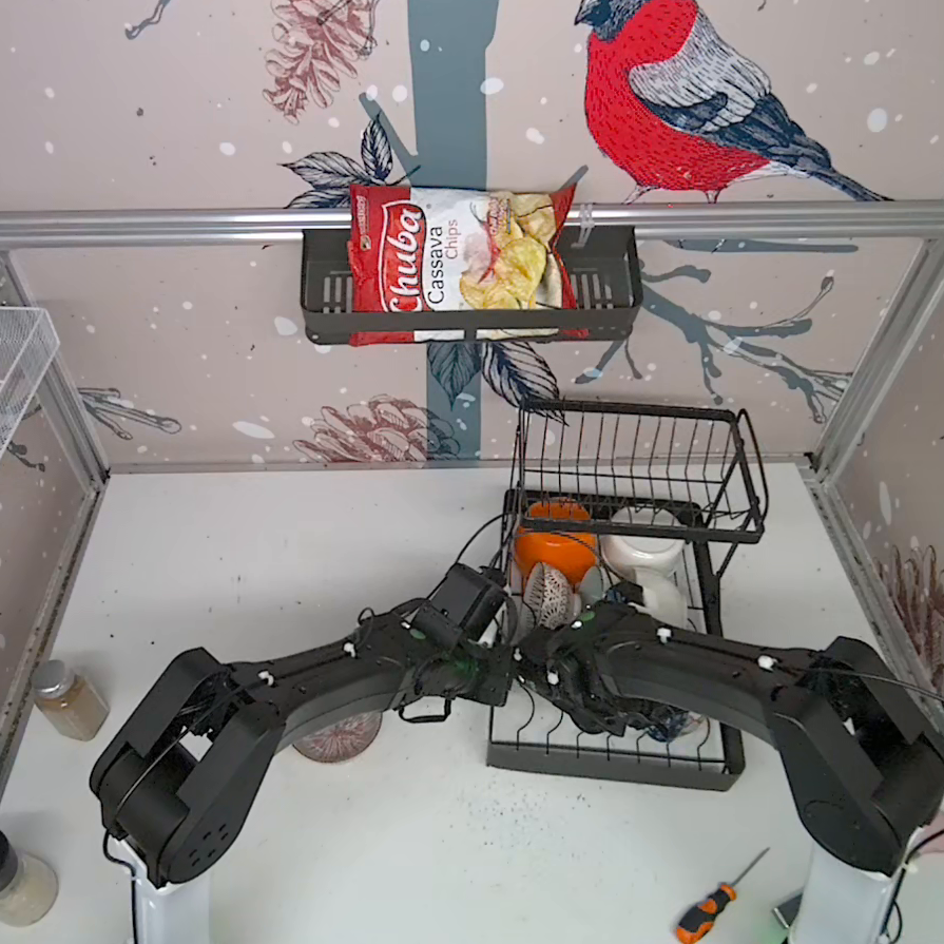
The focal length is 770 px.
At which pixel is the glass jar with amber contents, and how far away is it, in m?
(66, 699), 0.882 m
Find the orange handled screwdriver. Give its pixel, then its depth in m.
(699, 922), 0.790 m
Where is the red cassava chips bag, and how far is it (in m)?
(409, 247), 0.882 m
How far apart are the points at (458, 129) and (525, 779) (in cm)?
76.8
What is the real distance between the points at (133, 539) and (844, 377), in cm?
110.7
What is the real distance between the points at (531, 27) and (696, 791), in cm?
86.1
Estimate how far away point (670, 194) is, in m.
0.950
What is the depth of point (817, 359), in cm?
112.4
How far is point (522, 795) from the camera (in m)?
0.893
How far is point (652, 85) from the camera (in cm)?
86.1
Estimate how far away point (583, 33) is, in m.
0.821
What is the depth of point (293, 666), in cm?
57.5
